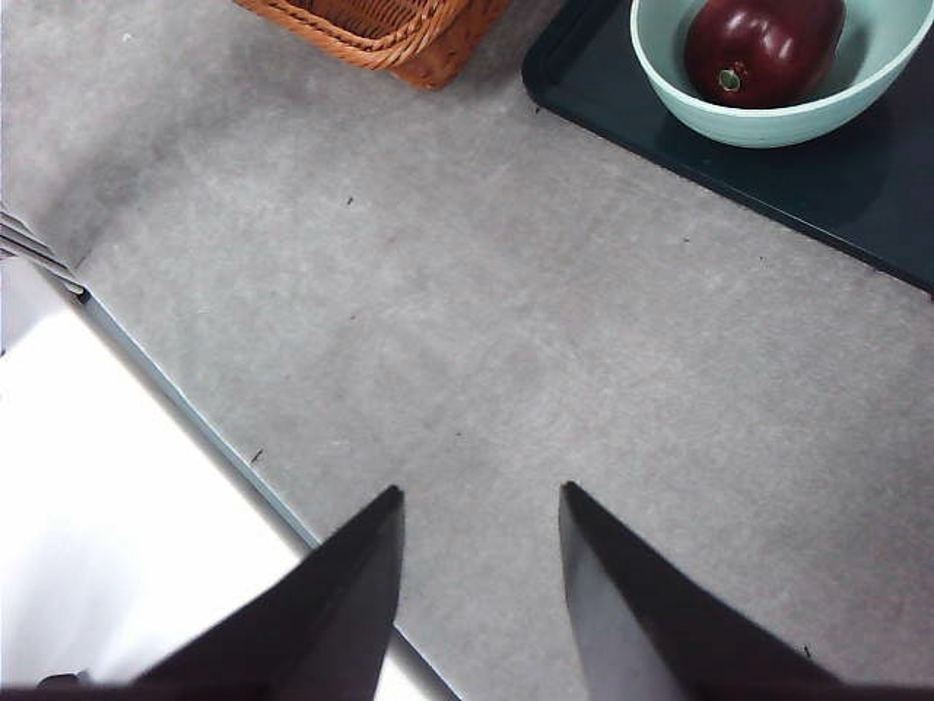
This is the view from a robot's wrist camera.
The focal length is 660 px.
The plum at (x=762, y=48) sideways from the fingers: how far in centimetres? -> 11.9 centimeters right
Please report the up or down distance, in the wrist camera image, between the gripper's pointing line and the plum at (x=762, y=48). In centimetres, please. -> 8.9 centimeters up
How far does the hand have to reach forward to get level with the plum at (x=762, y=48) in centimetres? -> 20.1 centimeters
